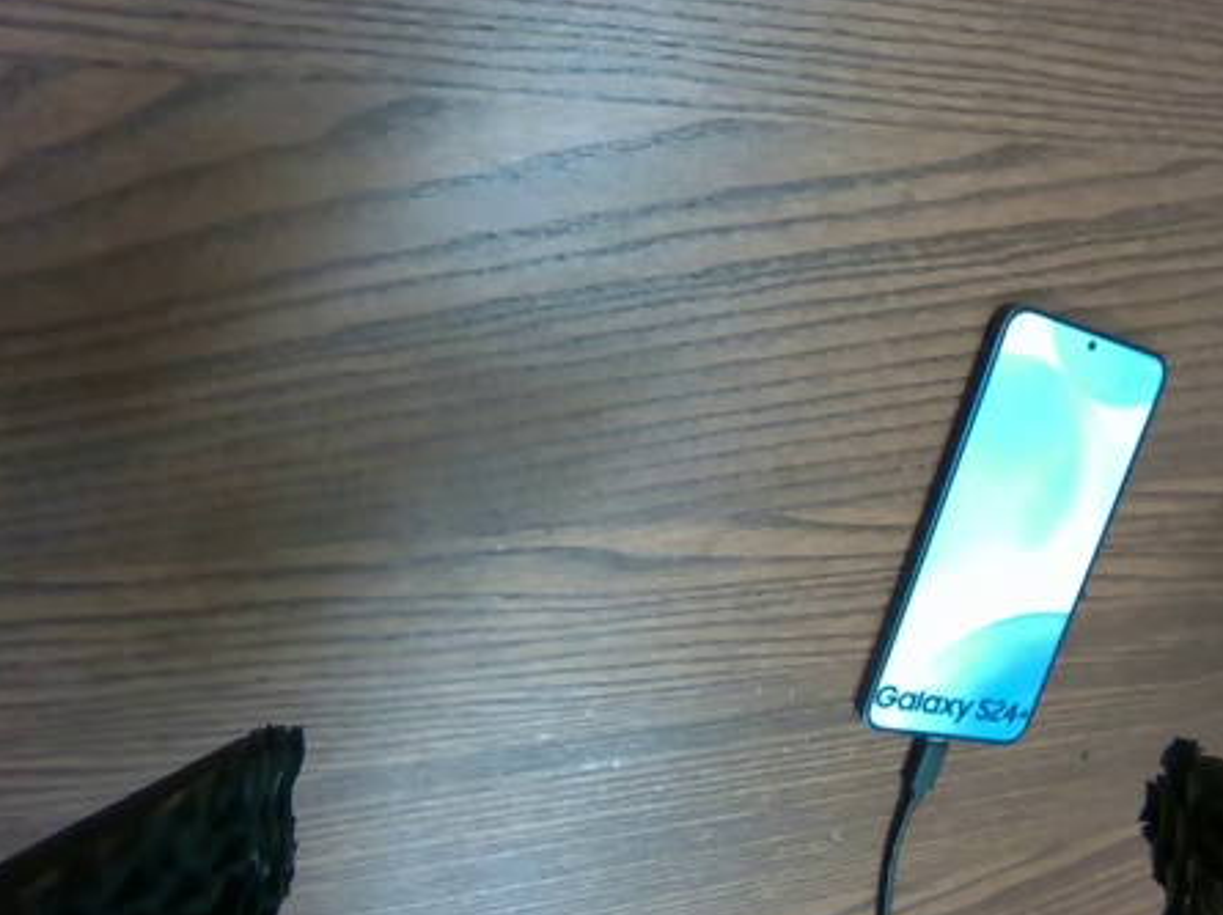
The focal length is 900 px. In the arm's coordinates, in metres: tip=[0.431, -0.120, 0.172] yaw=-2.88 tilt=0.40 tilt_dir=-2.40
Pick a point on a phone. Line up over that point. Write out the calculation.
Phone: pixel (1064, 383)
Going straight down, the gripper lands at: (519, 433)
Gap right in the image ≈ 0.183 m
Gap up in the image ≈ 0.007 m
Image right, in the arm's axes = (cos(yaw), sin(yaw)) = (cos(-2.88), sin(-2.88)) = (-0.966, -0.259)
Image up, in the arm's axes = (-sin(yaw), cos(yaw)) = (0.259, -0.966)
Move = gap right * image right + gap up * image up = 0.183 * (-0.966, -0.259) + 0.007 * (0.259, -0.966) = (-0.175, -0.054) m
Goal = tip + move = (0.431, -0.120) + (-0.175, -0.054) = (0.256, -0.174) m
Length of the move = sqrt((-0.175)^2 + (-0.054)^2) = 0.183 m
Lined up already (within 0.02 m)? 0.183 >= 0.02, so no
